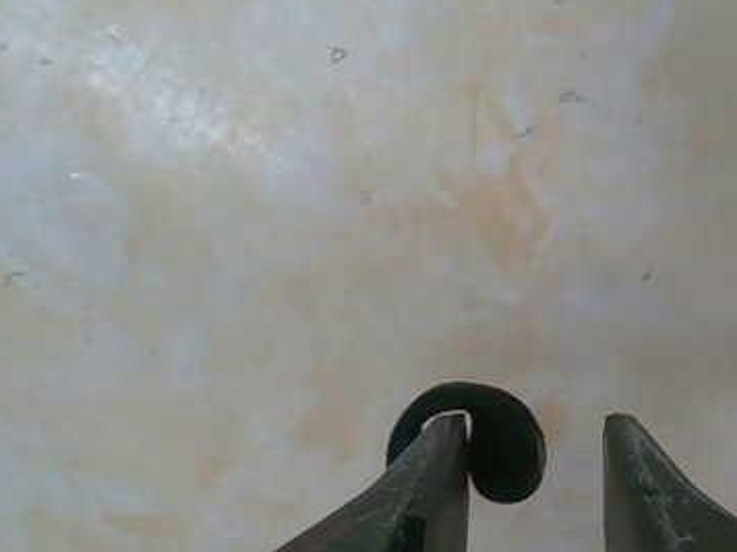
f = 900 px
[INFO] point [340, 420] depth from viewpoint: 20.9 cm
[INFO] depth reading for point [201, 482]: 22.2 cm
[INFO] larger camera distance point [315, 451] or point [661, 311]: point [315, 451]
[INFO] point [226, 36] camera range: 18.5 cm
